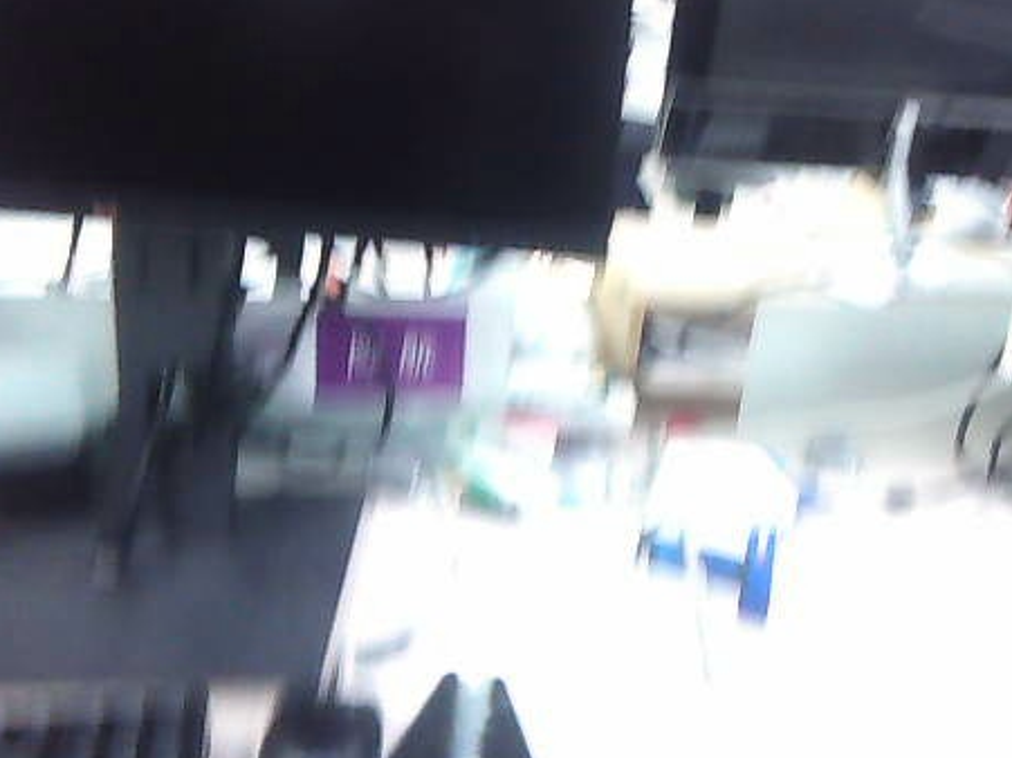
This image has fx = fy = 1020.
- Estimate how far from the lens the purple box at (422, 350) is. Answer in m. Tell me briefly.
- That's 0.770 m.
